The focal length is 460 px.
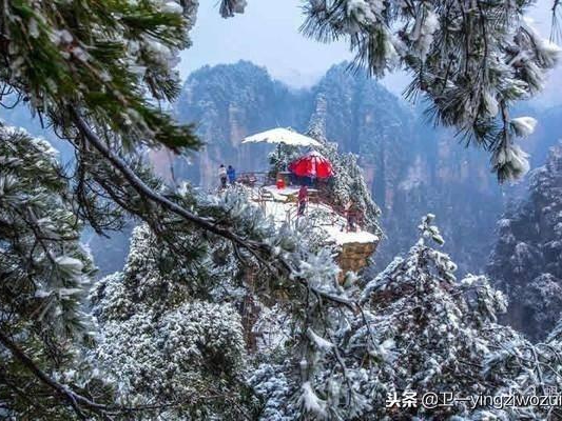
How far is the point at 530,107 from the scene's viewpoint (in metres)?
24.7

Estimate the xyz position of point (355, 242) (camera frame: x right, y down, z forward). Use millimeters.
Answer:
(1207, 518, 7452)

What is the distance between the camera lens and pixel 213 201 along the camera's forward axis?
3.98 feet

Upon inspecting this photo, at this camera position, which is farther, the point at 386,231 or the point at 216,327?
the point at 386,231

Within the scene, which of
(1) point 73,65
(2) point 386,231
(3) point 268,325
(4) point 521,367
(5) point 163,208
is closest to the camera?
(1) point 73,65

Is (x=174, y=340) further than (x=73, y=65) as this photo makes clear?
Yes

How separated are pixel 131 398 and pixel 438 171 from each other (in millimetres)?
23650

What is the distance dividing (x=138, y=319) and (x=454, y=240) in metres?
19.3

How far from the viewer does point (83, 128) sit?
86cm

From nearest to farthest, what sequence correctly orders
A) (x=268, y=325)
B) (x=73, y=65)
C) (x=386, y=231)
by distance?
1. (x=73, y=65)
2. (x=268, y=325)
3. (x=386, y=231)

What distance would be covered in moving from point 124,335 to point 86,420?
344 cm

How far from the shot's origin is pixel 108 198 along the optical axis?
1.43 metres

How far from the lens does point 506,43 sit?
1257 millimetres

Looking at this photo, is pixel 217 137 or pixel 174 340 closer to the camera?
pixel 174 340

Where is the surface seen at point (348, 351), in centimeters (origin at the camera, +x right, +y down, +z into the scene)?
(37, 77, 254)

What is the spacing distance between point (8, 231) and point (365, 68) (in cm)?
105

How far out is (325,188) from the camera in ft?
34.7

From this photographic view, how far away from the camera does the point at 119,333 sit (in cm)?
481

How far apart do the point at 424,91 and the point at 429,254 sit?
5.41 ft

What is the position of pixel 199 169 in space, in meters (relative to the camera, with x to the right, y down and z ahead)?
(-3.93, -1.97, 22.53)

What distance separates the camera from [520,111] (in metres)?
23.8

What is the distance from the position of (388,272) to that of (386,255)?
58.7ft

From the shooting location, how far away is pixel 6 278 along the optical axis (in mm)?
1188
